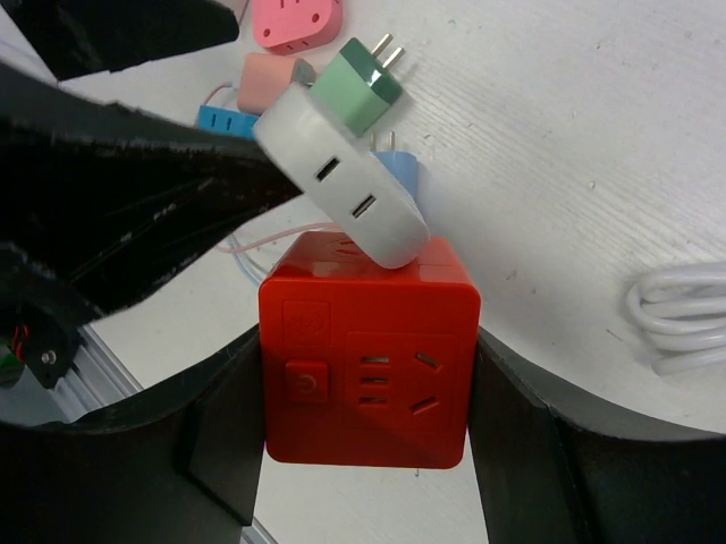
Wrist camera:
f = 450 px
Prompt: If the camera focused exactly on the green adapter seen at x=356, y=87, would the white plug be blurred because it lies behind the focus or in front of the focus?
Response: in front of the focus

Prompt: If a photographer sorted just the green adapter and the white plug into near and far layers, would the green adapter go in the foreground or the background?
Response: the background

